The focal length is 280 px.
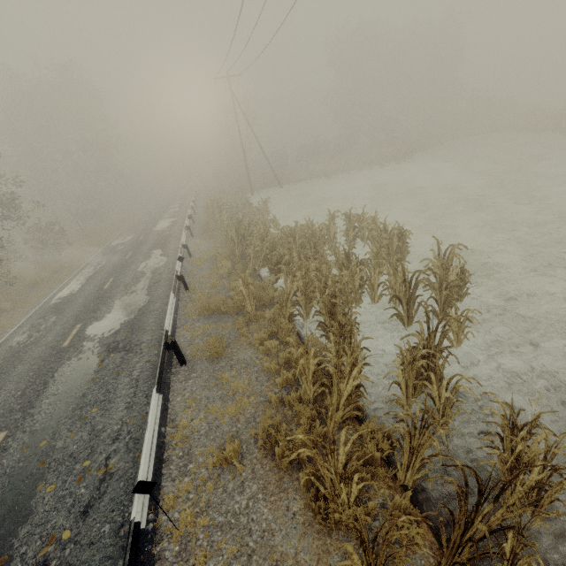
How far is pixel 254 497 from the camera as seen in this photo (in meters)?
4.54

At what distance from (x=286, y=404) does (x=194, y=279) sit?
9309 mm

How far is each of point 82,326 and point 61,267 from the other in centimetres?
1465

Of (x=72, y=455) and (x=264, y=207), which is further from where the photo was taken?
(x=264, y=207)

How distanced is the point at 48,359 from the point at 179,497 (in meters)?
7.59

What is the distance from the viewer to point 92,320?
1128 centimetres

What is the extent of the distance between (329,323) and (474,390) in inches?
129

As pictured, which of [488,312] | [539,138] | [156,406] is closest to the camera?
[156,406]

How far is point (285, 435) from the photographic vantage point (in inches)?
210

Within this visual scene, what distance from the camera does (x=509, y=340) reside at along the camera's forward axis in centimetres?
670

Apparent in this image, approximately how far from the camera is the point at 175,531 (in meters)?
4.29

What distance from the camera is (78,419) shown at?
21.7ft

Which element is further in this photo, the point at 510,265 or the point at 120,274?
the point at 120,274

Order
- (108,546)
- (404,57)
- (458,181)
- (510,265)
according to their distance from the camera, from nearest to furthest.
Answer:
(108,546)
(510,265)
(458,181)
(404,57)

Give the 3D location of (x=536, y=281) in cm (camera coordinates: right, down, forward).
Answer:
(758, -4, 847)

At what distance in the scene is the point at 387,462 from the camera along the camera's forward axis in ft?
15.6

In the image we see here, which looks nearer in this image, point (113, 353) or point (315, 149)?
point (113, 353)

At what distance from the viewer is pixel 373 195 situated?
22.7 meters
